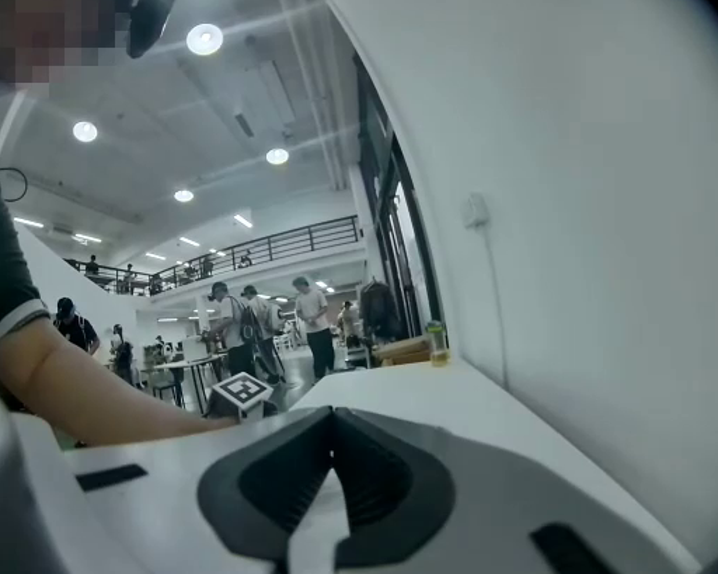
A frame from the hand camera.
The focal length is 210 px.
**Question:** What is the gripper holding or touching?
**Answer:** A flat, pale strip-like object appears between its jaws, but it isn't clear whether they're gripping it.

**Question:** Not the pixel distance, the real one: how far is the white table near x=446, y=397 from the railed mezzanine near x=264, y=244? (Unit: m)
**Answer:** 6.31 m.

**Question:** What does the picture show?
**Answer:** A wide-angle view past a dark gripper shows a white table, a person's arm, and a bright hall with several people and a railed upper level.

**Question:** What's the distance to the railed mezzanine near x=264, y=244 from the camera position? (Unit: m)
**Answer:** 5.85 m.

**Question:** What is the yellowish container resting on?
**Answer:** The white table by the wall.

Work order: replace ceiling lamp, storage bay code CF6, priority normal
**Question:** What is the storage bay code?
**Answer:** CF6

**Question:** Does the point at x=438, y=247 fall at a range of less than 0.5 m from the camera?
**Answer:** Nope.

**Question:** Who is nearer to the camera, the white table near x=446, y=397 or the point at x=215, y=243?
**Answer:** The white table near x=446, y=397.

